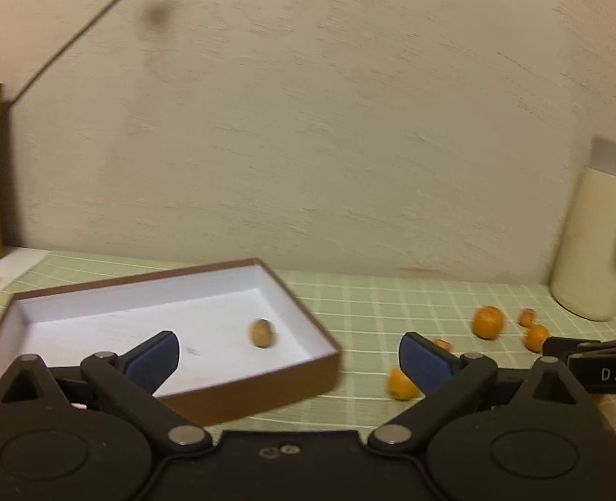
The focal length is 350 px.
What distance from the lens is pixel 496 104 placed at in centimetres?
43.6

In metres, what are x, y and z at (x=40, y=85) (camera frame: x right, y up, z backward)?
(-0.490, 0.308, -0.448)

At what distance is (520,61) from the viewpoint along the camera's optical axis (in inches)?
15.98

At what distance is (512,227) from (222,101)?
1.615ft

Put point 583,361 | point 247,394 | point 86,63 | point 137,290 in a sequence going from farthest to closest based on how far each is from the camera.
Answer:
point 86,63 → point 137,290 → point 247,394 → point 583,361

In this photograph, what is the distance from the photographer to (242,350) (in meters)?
0.34

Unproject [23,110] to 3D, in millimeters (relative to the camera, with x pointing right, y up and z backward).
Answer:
(-543, 274, -464)

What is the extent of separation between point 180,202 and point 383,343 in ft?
1.21

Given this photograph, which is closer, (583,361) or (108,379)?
(108,379)

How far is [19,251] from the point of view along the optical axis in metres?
0.53

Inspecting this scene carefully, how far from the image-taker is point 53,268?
46.9 cm

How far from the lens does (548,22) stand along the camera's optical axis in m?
0.37

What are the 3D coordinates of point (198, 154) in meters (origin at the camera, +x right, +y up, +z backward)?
(-0.164, 0.145, -0.494)

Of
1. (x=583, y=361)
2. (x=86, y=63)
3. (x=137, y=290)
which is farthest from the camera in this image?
(x=86, y=63)

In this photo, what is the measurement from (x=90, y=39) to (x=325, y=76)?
0.40m

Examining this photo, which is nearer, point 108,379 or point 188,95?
point 108,379

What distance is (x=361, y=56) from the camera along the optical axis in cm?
43.0

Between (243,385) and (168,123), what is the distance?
1.341ft

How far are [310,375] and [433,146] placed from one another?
367 mm

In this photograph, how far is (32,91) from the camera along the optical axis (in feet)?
1.48

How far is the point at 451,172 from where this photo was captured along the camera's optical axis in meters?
0.48

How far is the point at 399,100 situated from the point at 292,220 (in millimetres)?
238

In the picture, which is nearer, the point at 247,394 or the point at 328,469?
the point at 328,469
